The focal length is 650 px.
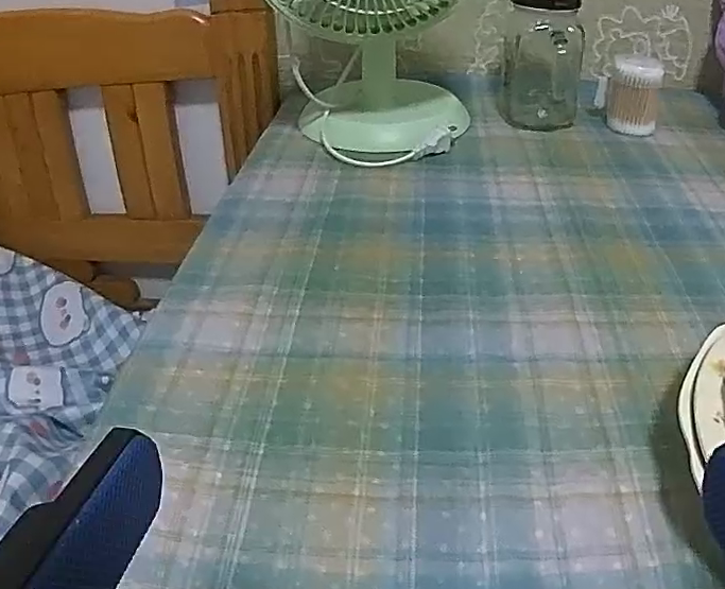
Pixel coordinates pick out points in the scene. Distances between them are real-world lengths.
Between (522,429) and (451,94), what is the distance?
44.6 centimetres

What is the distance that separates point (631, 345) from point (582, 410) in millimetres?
64

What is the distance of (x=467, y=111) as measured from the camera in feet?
2.12

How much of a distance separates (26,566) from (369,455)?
0.24 m

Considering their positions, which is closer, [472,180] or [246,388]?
[246,388]

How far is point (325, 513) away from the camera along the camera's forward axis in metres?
0.28

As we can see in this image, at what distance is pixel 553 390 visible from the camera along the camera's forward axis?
0.33 m

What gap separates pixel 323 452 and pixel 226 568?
2.99 inches

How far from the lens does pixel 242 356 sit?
0.36 m

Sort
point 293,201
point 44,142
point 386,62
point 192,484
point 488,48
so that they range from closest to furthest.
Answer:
point 192,484, point 293,201, point 386,62, point 488,48, point 44,142

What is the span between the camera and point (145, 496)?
105mm

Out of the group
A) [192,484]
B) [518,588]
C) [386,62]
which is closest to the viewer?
[518,588]

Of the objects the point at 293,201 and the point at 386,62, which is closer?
the point at 293,201

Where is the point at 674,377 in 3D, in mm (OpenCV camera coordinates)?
(171, 48, 330)

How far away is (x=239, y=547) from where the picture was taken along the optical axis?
261 millimetres

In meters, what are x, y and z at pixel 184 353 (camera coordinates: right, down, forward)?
(-0.103, 0.035, 0.365)

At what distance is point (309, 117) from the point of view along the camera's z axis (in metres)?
0.63

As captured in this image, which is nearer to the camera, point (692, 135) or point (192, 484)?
point (192, 484)

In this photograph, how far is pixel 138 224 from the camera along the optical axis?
2.852 ft

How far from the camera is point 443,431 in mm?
312

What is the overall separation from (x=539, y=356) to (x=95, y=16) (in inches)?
26.10

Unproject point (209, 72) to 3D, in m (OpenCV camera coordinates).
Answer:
(-0.185, -0.258, 0.727)

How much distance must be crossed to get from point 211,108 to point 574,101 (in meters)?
0.44
